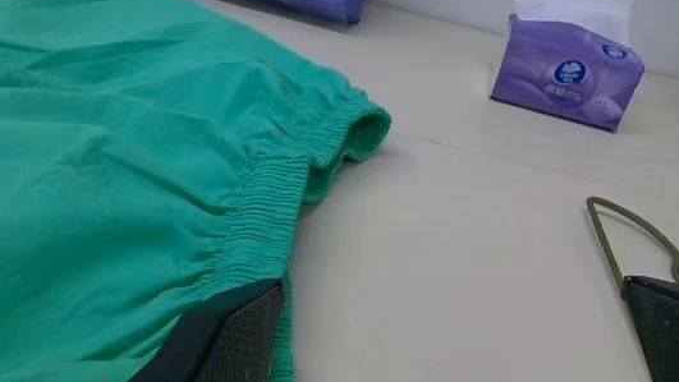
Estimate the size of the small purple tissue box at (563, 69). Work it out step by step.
Physical size ≈ 12.4 cm
Opposite edges: (504, 53), (634, 88)
Size in pixels = √((634 - 504)² + (88 - 53)²) = 135 px
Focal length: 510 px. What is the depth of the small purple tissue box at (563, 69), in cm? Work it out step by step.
Distance from the camera = focal length × physical size / size in pixels = 510 × 12.4 / 135 = 46.8 cm
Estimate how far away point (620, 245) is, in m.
0.297
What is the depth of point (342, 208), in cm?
25.4
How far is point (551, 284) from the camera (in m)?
0.244
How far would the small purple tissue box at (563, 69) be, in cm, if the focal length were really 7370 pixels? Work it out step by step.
Distance from the camera = focal length × physical size / size in pixels = 7370 × 12.4 / 135 = 676.9 cm
